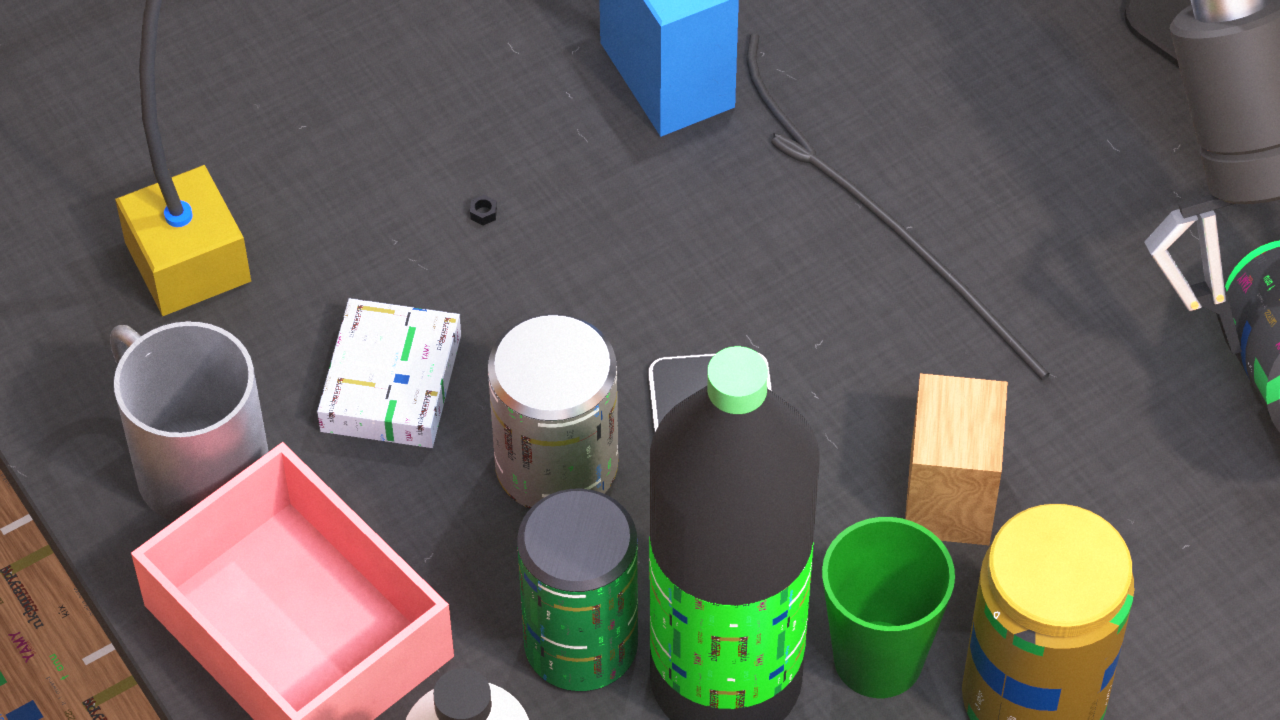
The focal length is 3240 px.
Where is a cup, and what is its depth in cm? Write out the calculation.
Pixel: (885, 592)
Edge pixels: (823, 583), (937, 628)
Size in the image = √((937 - 823)² + (628 - 583)²) = 123 px
Physical size ≈ 7.1 cm
Distance from the camera = focal length × physical size / size in the image = 3240 × 7.1 / 123 = 187.0 cm
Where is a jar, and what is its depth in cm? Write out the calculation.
Pixel: (1048, 618)
Edge pixels: (975, 604), (1125, 629)
Size in the image = √((1125 - 975)² + (629 - 604)²) = 152 px
Physical size ≈ 8.1 cm
Distance from the camera = focal length × physical size / size in the image = 3240 × 8.1 / 152 = 172.7 cm
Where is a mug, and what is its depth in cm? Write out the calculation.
Pixel: (186, 398)
Edge pixels: (173, 323), (205, 498)
Size in the image = √((205 - 173)² + (498 - 323)²) = 178 px
Physical size ≈ 10.4 cm
Distance from the camera = focal length × physical size / size in the image = 3240 × 10.4 / 178 = 189.3 cm
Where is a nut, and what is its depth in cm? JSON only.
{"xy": [481, 204], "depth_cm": 205.6}
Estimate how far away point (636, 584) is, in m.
1.810
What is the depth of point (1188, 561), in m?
1.910
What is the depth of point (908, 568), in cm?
183.8
